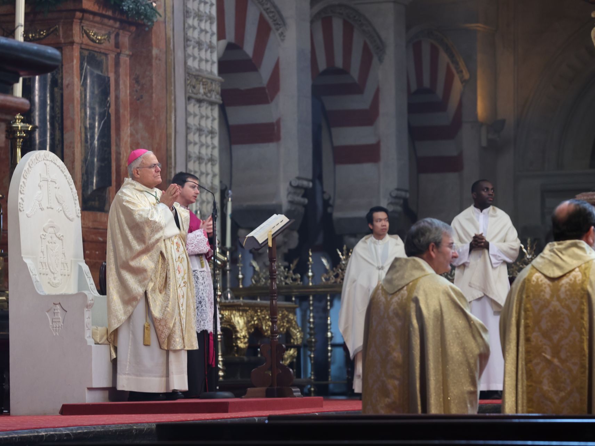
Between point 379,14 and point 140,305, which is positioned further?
point 379,14

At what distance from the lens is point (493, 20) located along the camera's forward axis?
3606 centimetres

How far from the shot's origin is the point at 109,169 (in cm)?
2011

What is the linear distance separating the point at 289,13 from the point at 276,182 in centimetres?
188

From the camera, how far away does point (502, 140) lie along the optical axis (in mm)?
36559

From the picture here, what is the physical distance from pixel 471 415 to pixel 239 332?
14.1m

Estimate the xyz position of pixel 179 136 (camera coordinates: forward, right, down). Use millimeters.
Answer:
(21579, -1014, -744)

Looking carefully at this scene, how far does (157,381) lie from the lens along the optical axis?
16.4 meters

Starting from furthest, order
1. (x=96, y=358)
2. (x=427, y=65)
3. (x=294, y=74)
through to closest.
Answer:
(x=427, y=65) > (x=294, y=74) > (x=96, y=358)

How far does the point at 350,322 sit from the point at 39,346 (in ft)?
21.2

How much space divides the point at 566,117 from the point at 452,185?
2.01 meters

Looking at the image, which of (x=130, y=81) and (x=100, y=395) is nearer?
(x=100, y=395)

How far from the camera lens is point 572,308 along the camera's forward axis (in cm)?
1030

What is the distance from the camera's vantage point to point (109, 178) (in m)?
20.1

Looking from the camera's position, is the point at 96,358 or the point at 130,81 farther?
the point at 130,81

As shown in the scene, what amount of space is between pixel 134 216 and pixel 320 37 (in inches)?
546

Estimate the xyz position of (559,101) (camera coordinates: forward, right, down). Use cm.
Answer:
(3612, 377, -175)

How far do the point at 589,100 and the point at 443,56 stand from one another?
2401mm

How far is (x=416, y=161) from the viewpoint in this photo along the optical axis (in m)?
36.2

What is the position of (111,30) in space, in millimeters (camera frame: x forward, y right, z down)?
(20346, -1504, -1559)

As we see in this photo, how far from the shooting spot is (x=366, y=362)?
1082 centimetres

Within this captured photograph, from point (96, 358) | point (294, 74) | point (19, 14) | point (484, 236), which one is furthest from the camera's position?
point (294, 74)

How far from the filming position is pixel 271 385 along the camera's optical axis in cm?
1778
